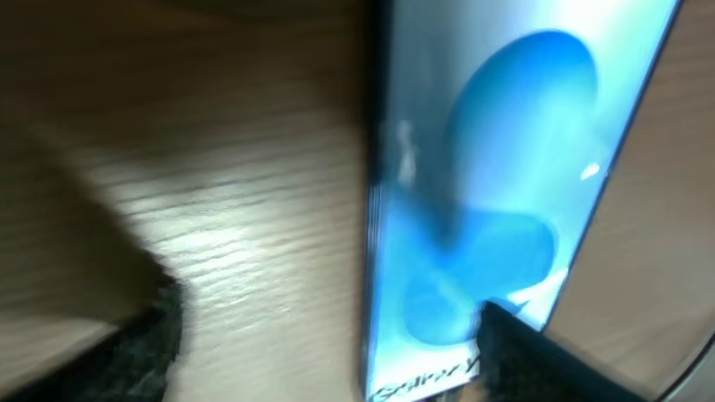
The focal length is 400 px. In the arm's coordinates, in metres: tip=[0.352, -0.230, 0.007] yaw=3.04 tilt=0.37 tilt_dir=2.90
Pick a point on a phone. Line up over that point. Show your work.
Phone: pixel (516, 45)
Spot straight below the gripper: (307, 285)
Gap right in the picture ~ 0.043 m
Gap up in the picture ~ 0.062 m
Picture right, in the arm's axes = (cos(yaw), sin(yaw)) = (cos(3.04), sin(3.04)) = (-0.995, 0.101)
Picture up, in the arm's axes = (-sin(yaw), cos(yaw)) = (-0.101, -0.995)
Move = gap right * picture right + gap up * picture up = 0.043 * (-0.995, 0.101) + 0.062 * (-0.101, -0.995) = (-0.049, -0.057) m
New position = tip + move = (0.352, -0.230) + (-0.049, -0.057) = (0.303, -0.287) m
Distance to move = sqrt((-0.049)**2 + (-0.057)**2) = 0.075 m
Lined up to begin with (within 0.02 m)? 0.075 >= 0.02, so no
